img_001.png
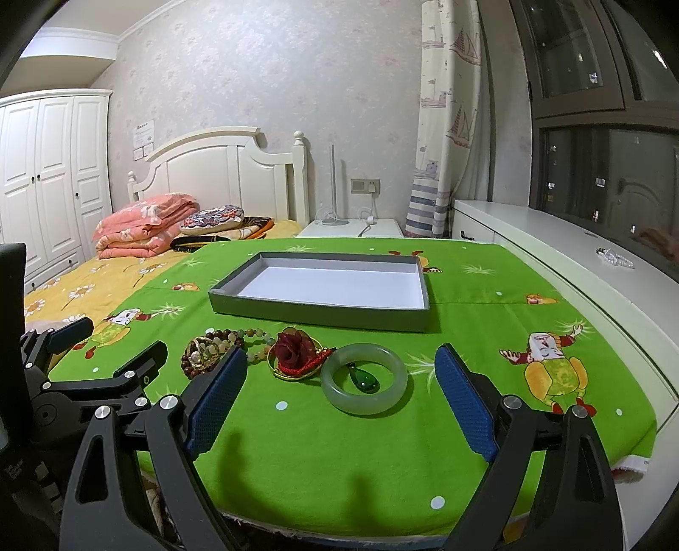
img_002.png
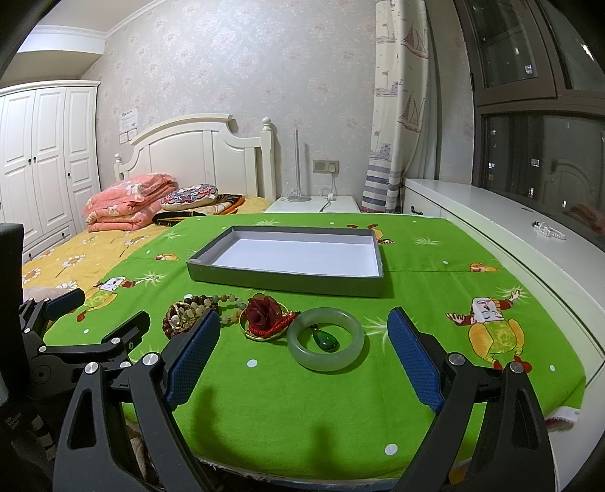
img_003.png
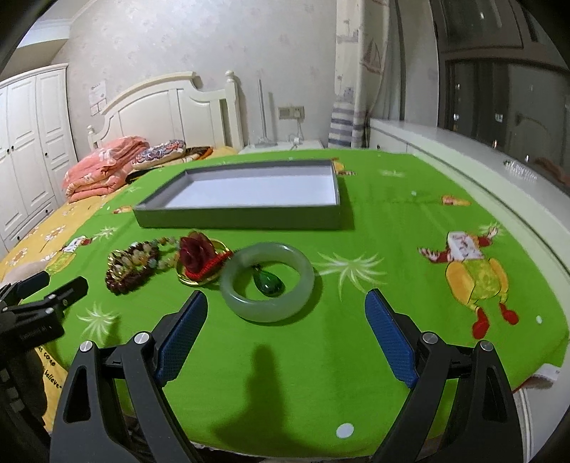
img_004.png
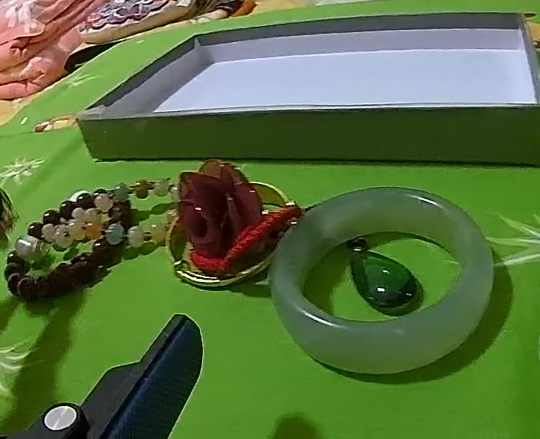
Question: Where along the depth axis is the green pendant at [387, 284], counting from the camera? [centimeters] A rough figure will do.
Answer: 16cm.

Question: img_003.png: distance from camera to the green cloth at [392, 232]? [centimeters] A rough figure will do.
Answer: 23cm.

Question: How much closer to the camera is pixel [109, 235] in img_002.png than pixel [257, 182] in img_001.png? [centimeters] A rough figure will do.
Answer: 39cm.

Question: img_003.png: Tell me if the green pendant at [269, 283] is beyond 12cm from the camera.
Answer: Yep.

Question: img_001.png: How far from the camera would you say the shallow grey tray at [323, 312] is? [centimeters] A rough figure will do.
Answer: 30cm.

